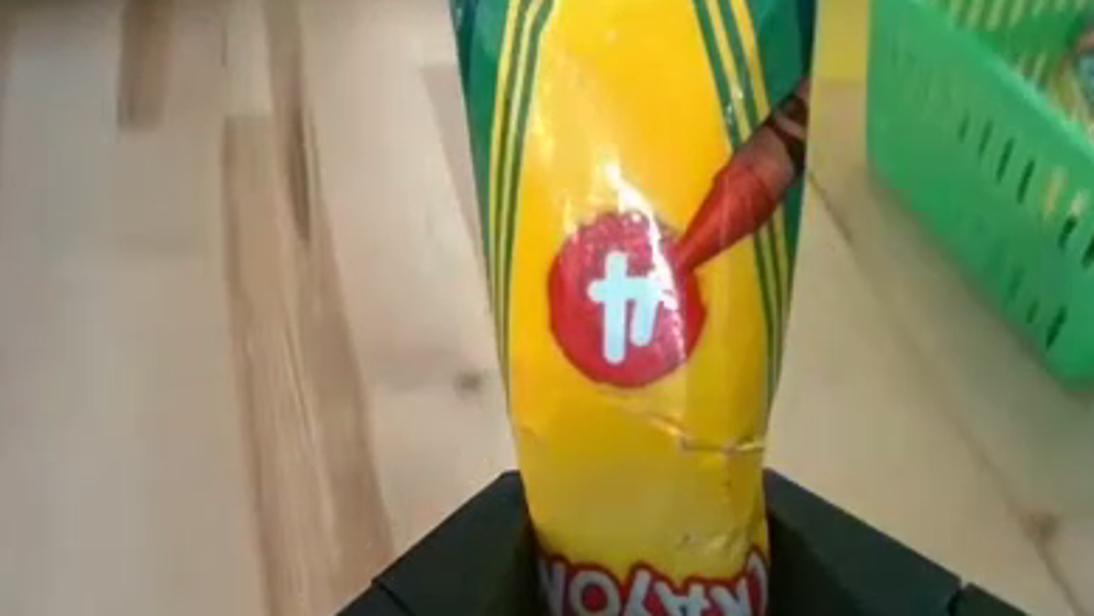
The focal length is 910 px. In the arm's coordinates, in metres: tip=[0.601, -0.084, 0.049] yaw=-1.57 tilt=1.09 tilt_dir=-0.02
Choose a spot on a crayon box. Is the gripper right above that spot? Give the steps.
Crayon box: at (642, 310)
Going straight down, the gripper lands at: (643, 502)
Offset right in the picture ≈ -0.003 m
Offset up in the picture ≈ -0.003 m
Picture right, in the arm's axes = (cos(yaw), sin(yaw)) = (cos(-1.57), sin(-1.57)) = (0.001, -1.000)
Picture up, in the arm's axes = (-sin(yaw), cos(yaw)) = (1.000, 0.001)
Move = offset right × picture right + offset up × picture up = -0.003 × (0.001, -1.000) + (-0.003) × (1.000, 0.001) = (-0.003, 0.003) m
Goal = tip + move = (0.601, -0.084) + (-0.003, 0.003) = (0.598, -0.081) m
Length of the move = √((-0.003)² + 0.003²) = 0.004 m
Lined up (within 0.02 m)? 0.004 < 0.02, so yes
